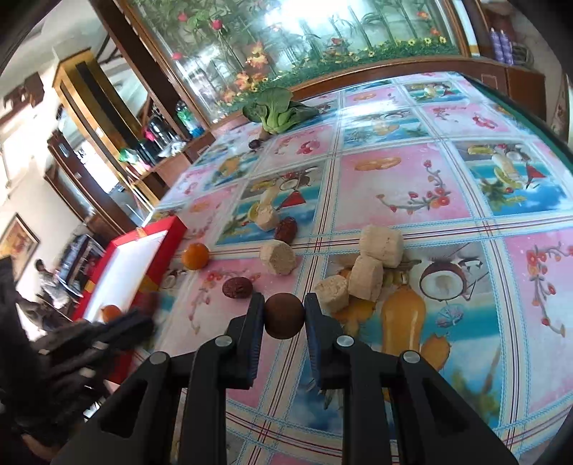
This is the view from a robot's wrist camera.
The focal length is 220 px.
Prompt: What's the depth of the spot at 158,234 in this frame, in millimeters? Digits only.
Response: 325

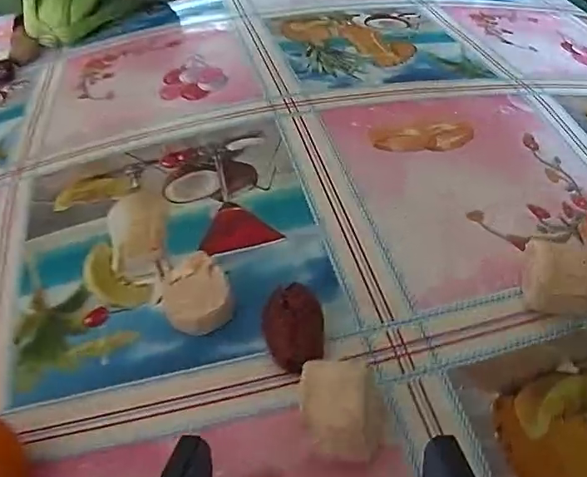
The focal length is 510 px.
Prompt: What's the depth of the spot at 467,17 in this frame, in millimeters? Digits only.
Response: 354

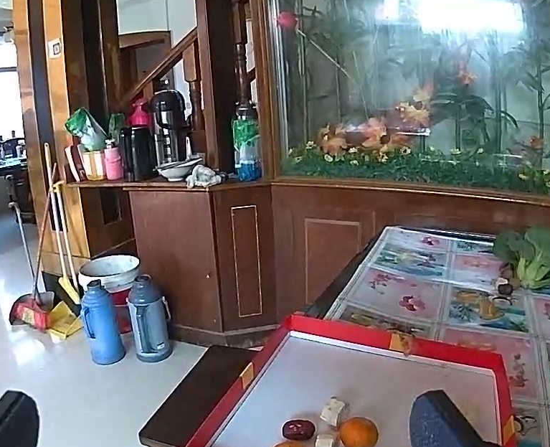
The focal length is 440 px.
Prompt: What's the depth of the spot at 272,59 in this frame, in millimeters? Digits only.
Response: 1606

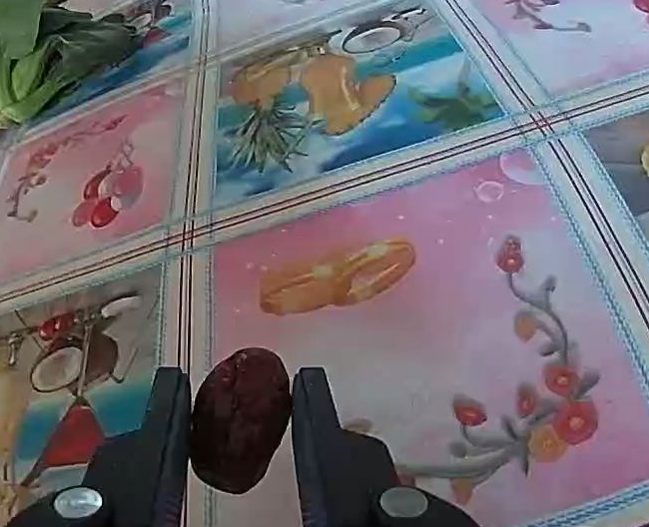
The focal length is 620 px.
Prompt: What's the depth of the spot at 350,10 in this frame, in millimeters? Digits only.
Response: 316

